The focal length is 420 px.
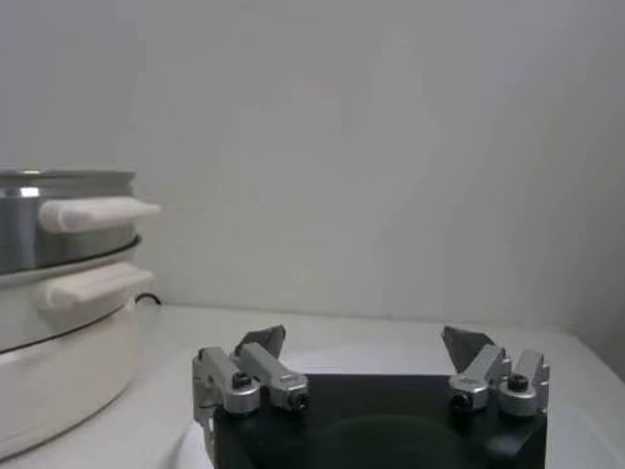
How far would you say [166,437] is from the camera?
36.7 centimetres

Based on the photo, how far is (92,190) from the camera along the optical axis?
360mm

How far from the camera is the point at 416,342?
547mm

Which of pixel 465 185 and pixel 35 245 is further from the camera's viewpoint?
pixel 465 185

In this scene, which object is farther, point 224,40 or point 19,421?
point 224,40

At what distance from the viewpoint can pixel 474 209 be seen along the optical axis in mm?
586

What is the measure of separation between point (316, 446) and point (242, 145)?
575 mm

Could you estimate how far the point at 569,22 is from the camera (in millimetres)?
521

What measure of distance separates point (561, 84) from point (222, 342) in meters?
0.571

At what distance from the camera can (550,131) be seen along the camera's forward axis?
54.7 cm

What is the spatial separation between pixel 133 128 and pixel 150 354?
368 mm

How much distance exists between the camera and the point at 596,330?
57.1 centimetres

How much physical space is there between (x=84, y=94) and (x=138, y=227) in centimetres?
22.9

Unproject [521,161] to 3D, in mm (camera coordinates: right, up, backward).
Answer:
(293, 102, -561)

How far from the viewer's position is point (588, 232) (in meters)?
0.555

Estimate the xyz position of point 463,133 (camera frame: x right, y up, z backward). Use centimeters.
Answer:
(21.5, 14.3, -57.4)

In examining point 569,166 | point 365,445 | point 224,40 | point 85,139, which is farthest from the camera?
point 85,139

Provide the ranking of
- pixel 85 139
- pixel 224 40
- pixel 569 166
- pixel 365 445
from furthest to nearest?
pixel 85 139
pixel 224 40
pixel 569 166
pixel 365 445

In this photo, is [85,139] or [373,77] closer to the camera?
[373,77]

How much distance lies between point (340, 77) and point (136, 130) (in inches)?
13.33

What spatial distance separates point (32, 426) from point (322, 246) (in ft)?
1.335

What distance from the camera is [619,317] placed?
0.562 m

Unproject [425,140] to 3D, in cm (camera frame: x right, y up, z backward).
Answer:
(16.3, 13.4, -58.7)
